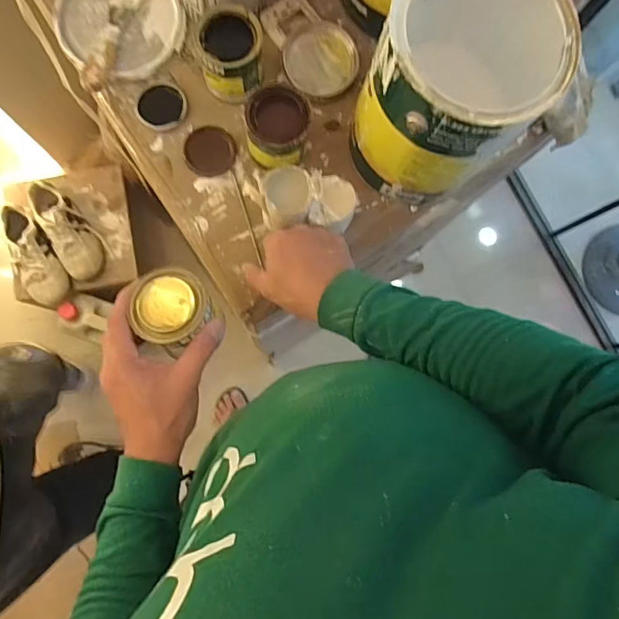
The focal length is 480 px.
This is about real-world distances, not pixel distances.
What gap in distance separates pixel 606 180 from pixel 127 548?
1.859 metres

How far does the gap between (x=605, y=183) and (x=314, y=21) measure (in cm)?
149.9

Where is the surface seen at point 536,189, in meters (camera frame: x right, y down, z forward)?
(0.843, -0.447, 1.767)

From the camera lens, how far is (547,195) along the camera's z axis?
174.9cm

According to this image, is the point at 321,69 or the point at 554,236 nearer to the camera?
the point at 321,69

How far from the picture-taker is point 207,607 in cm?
20.6

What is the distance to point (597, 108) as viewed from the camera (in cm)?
161.5

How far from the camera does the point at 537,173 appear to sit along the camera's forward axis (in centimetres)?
174.0

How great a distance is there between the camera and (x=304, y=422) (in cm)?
32.2

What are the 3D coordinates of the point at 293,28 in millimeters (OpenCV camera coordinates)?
(-20, -344, 584)

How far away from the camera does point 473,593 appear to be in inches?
7.37

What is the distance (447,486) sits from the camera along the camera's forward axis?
258mm

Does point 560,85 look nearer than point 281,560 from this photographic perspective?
No

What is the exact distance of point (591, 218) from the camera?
1.482 metres

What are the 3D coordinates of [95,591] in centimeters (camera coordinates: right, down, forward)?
(-16.9, 22.2, 37.6)

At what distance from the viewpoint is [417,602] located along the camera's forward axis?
7.46 inches

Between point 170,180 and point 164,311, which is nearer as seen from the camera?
point 164,311

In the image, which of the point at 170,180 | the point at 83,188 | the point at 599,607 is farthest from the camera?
the point at 83,188

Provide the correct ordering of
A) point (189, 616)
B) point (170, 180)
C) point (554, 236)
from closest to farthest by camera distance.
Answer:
point (189, 616)
point (170, 180)
point (554, 236)

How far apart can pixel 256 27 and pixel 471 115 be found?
0.276 meters

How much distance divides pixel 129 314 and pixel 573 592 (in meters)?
0.379

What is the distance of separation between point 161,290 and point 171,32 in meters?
0.352

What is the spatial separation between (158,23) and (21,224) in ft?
2.417
